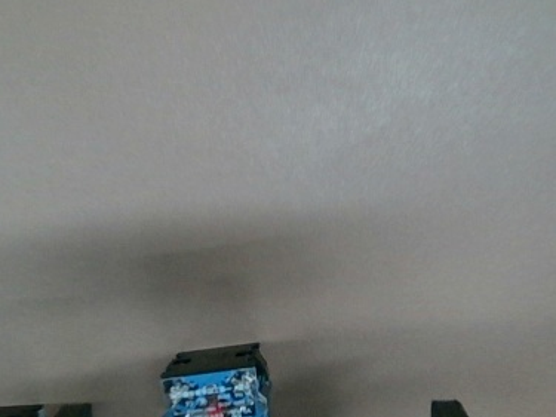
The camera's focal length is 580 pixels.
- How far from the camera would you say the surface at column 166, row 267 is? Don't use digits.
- Twenty-two centimetres.
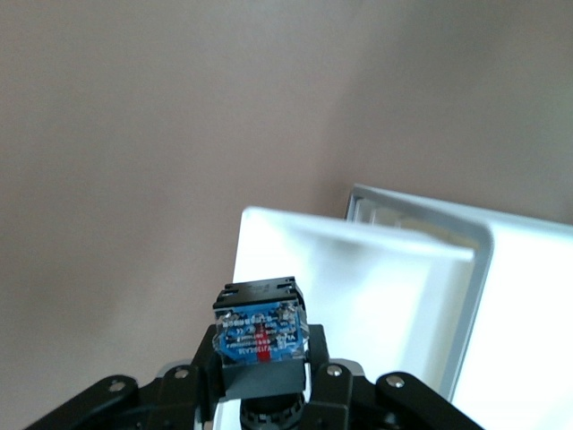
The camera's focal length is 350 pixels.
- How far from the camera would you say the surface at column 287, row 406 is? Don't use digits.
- Fourteen centimetres.
